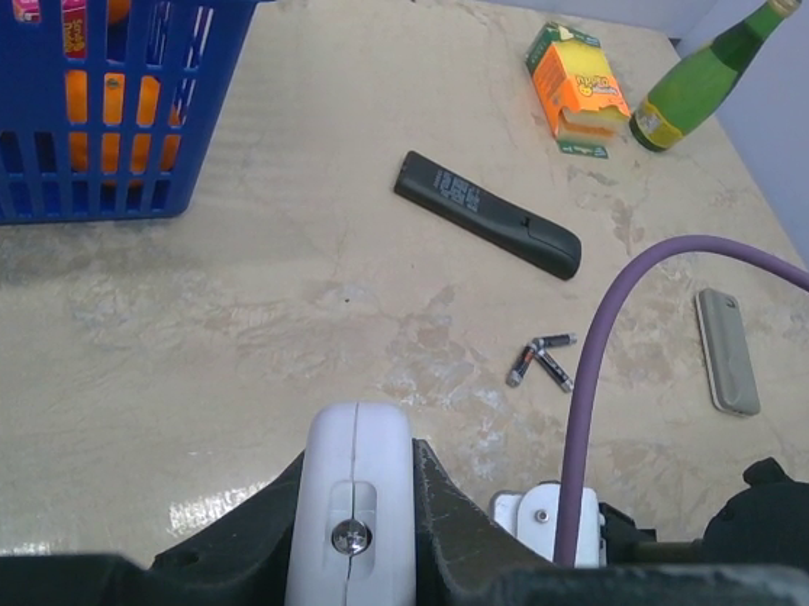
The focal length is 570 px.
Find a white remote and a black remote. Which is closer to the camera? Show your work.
White remote: pixel (350, 579), depth ≈ 7.6 cm
Black remote: pixel (486, 216), depth ≈ 49.3 cm
Comparison: 7.6 < 49.3
Answer: white remote
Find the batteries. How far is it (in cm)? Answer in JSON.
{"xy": [541, 361], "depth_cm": 46.8}
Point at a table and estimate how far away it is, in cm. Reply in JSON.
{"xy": [222, 334], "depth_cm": 37.4}
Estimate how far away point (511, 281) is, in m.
0.495
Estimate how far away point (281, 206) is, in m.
0.433
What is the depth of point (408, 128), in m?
0.522
